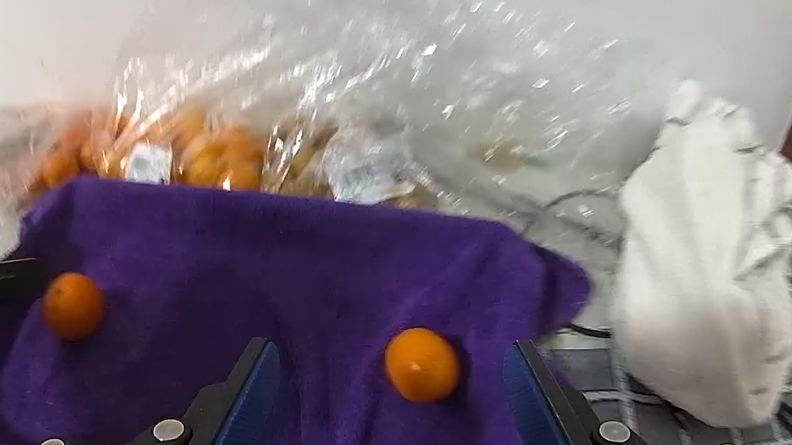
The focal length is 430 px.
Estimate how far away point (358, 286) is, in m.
0.24
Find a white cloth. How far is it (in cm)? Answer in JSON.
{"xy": [707, 292], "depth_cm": 16.6}
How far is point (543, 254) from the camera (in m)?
0.24
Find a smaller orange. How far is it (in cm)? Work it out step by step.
Position in the image: (421, 365)
Edges: (383, 365), (460, 365)
Size in pixels = 460 - 383 = 77 px
True size ≈ 3.5 cm
Distance = focal length · true size / size in pixels = 430 · 3.5 / 77 = 19.5 cm
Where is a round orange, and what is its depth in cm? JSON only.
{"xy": [71, 306], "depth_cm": 19.2}
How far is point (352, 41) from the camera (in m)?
0.30
